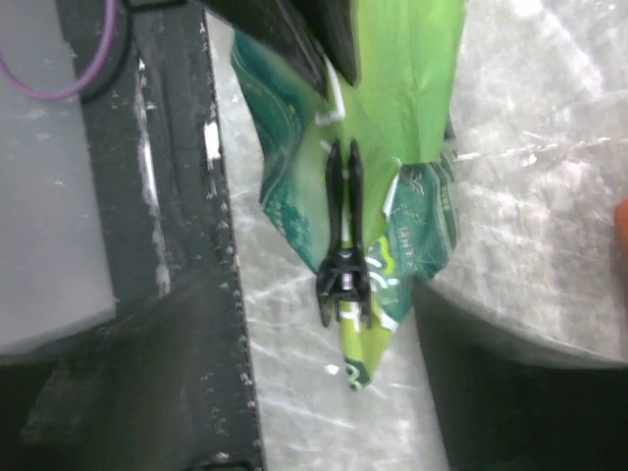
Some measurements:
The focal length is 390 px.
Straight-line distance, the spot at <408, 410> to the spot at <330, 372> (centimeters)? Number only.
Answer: 7.7
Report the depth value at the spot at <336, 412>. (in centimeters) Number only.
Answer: 34.5
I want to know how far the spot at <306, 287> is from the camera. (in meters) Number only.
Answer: 0.337
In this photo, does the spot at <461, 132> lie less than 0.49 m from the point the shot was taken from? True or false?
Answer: True.
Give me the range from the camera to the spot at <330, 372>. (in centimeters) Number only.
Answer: 34.2
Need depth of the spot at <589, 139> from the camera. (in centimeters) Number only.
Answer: 30.7
